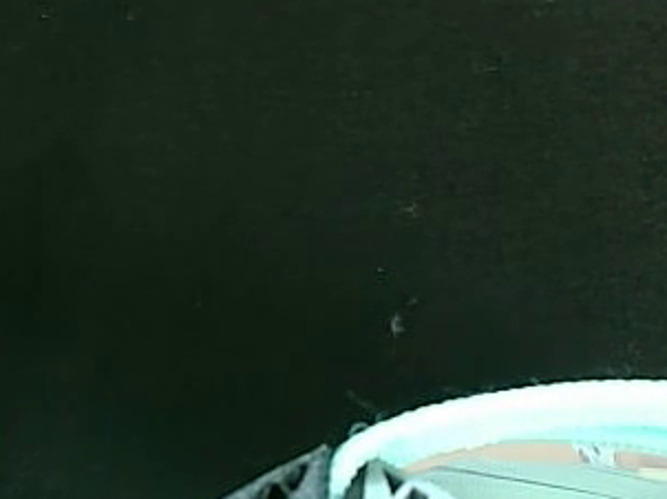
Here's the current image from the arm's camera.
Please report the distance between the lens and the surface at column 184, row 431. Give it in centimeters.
26.8 centimeters
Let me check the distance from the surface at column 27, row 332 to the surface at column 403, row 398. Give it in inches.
4.0 inches
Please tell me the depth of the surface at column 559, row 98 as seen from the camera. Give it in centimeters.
29.1 centimeters
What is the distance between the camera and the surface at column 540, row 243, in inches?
11.1 inches
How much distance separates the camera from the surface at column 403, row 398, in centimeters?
27.0 centimeters
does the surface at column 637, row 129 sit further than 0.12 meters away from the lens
Yes
